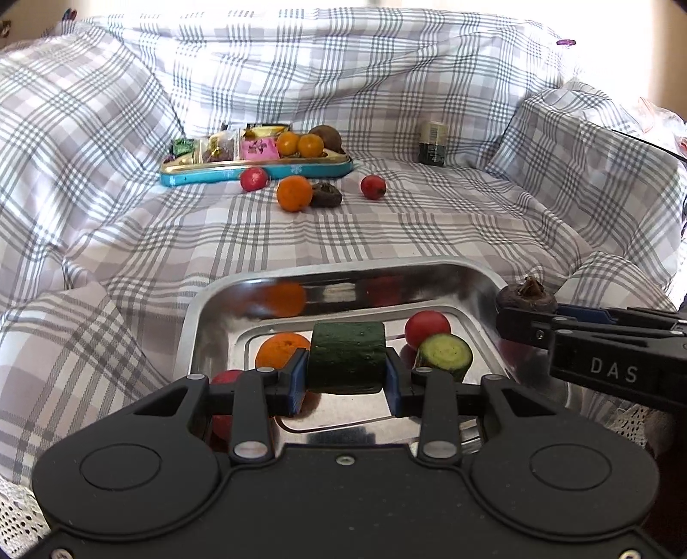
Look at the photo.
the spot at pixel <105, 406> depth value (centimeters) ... 11
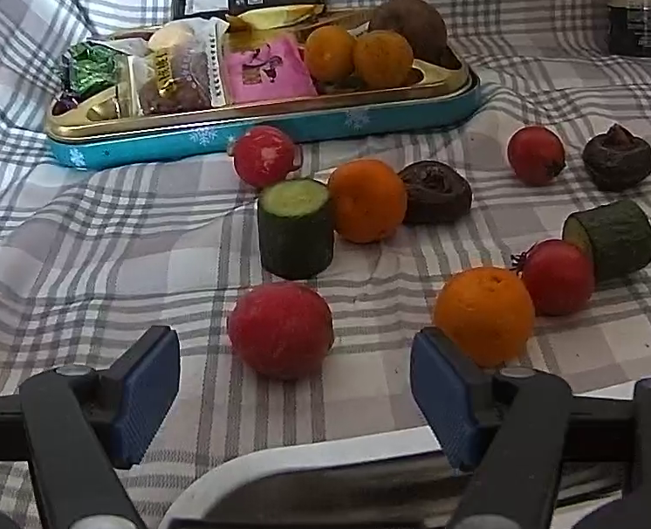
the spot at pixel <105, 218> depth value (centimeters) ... 35
